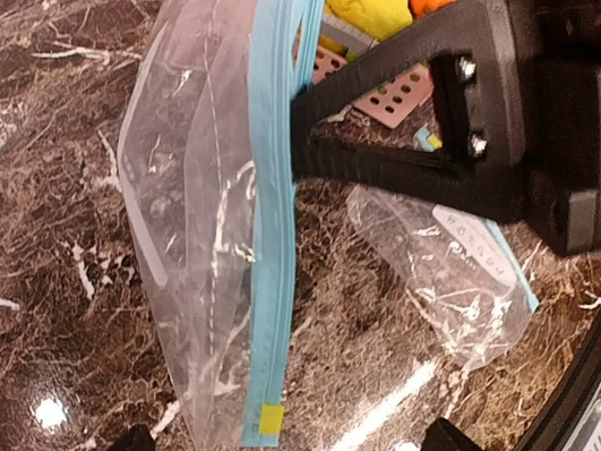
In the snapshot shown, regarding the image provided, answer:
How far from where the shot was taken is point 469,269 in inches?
12.24

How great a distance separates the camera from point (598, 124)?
0.065 m

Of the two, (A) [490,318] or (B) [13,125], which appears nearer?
(B) [13,125]

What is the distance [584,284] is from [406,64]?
40.3cm

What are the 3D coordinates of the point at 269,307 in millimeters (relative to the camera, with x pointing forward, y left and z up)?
(126, 10, -27)

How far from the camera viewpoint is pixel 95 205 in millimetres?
247

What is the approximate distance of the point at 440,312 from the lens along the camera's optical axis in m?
0.289

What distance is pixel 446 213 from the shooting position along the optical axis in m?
0.289

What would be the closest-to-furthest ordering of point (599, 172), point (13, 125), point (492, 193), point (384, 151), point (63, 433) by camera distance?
point (599, 172), point (492, 193), point (384, 151), point (63, 433), point (13, 125)

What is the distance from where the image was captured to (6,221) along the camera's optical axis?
22.4 centimetres

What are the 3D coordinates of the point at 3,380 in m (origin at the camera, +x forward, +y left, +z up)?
(0.188, 0.194, -0.100)

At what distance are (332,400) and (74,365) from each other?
0.173m

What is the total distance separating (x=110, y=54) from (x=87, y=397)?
0.913ft

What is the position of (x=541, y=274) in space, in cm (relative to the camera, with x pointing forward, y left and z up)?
(33.5, -24.1, -4.7)

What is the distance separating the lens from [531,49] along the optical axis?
0.264 feet

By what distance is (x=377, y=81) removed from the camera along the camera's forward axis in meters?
0.100

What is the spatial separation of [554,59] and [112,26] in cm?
36.3

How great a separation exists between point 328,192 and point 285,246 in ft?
0.603

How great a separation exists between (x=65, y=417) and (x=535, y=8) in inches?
11.78

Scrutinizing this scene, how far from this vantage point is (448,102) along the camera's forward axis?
10.6 centimetres

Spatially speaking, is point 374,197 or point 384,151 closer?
point 384,151

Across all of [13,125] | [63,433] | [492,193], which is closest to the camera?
[492,193]

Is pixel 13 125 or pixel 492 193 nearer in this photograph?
pixel 492 193
